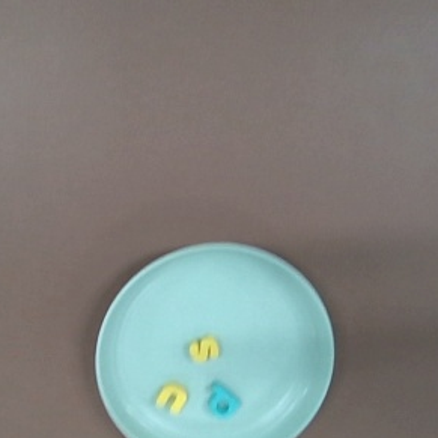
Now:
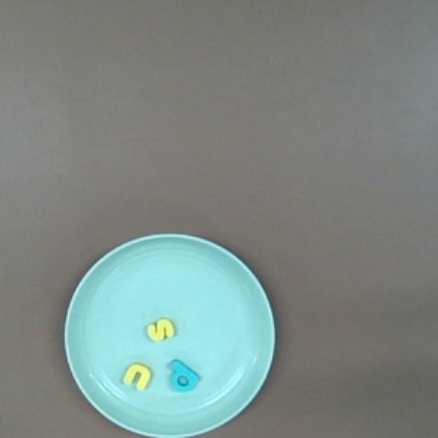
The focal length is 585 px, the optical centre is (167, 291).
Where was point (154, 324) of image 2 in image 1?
[197, 342]
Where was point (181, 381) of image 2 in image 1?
[220, 407]
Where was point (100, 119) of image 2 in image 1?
[156, 99]
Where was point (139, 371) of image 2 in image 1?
[174, 392]
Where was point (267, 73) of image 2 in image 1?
[357, 63]
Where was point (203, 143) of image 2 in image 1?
[275, 140]
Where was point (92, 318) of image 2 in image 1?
[127, 331]
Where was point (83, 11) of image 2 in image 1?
out of view
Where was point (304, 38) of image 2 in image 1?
[406, 27]
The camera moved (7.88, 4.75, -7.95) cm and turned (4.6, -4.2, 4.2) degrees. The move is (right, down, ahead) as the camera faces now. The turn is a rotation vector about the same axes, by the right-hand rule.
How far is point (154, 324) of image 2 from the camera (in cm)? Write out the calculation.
Match in image 1: (197, 342)
Lens distortion: small
Without the rotation = (197, 342) rotated by (-4.6, 4.2, -4.2) degrees = (246, 386)
Disparity in x = 246 − 154 = 92 px
Pixels from centre = 246 − 167 = 79 px
Depth = (focal length × move right − pixels from centre × move ahead) ÷ disparity = (585 × 7.88 − 79 × (-7.95)) ÷ 92 = (4609.8 − (-628.05)) ÷ 92 = 5237.85 ÷ 92 = 56.9 cm
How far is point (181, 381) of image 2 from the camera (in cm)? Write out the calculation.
Match in image 1: (220, 407)
Lens distortion: small
Without the rotation = (220, 407) rotated by (-4.6, 4.2, -4.2) degrees = (275, 452)
Disparity in x = 275 − 181 = 94 px
Pixels from centre = 275 − 167 = 108 px
Depth = (focal length × move right − pixels from centre × move ahead) ÷ disparity = (585 × 7.88 − 108 × (-7.95)) ÷ 94 = (4609.8 − (-858.6)) ÷ 94 = 5468.4 ÷ 94 = 58.2 cm
